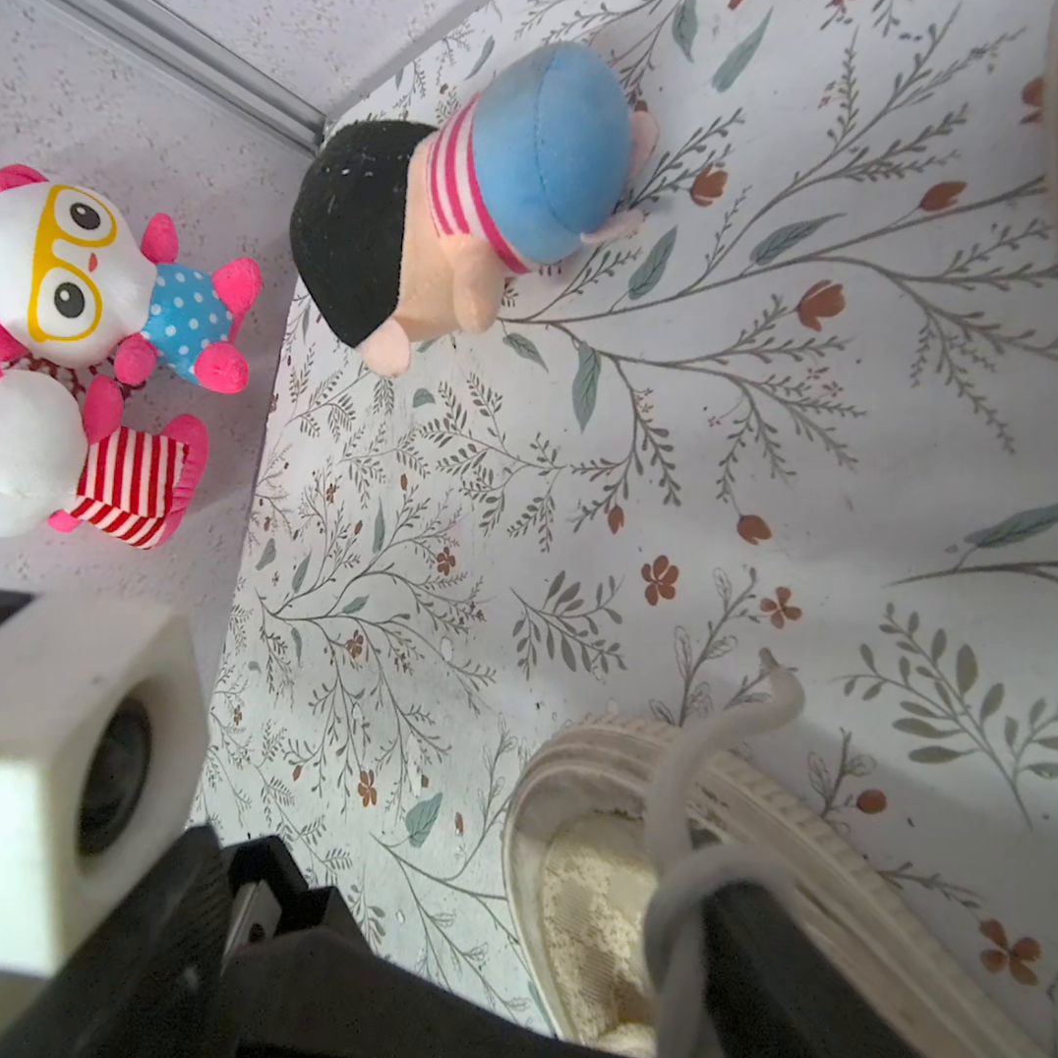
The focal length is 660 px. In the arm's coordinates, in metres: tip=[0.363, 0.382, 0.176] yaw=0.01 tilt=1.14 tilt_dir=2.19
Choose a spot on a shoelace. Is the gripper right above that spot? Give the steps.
Shoelace: pixel (694, 872)
Going straight down, the gripper lands at: (451, 870)
Gap right in the image ≈ 0.027 m
Gap up in the image ≈ 0.001 m
Image right, in the arm's axes = (cos(yaw), sin(yaw)) = (cos(0.01), sin(0.01)) = (1.000, 0.010)
Image up, in the arm's axes = (-sin(yaw), cos(yaw)) = (-0.010, 1.000)
Move = gap right × image right + gap up × image up = 0.027 × (1.000, 0.010) + 0.001 × (-0.010, 1.000) = (0.027, 0.001) m
Goal = tip + move = (0.363, 0.382) + (0.027, 0.001) = (0.390, 0.383) m
Length of the move = √(0.027² + 0.001²) = 0.027 m
Lined up (within 0.02 m)? 0.027 ≥ 0.02, so no
